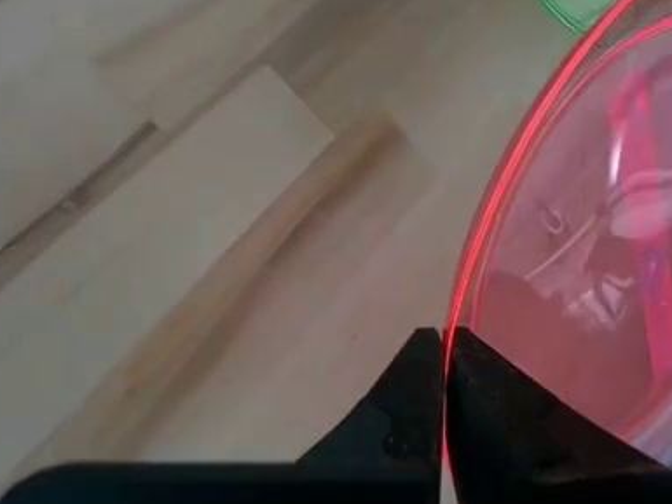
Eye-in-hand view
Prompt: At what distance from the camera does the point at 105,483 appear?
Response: 3.6 cm

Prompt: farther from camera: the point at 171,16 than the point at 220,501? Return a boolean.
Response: true

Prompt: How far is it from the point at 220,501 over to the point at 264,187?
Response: 20.3 cm

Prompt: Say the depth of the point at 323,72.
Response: 24.6 cm

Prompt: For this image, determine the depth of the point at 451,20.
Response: 27.1 cm

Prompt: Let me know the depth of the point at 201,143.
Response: 22.5 cm

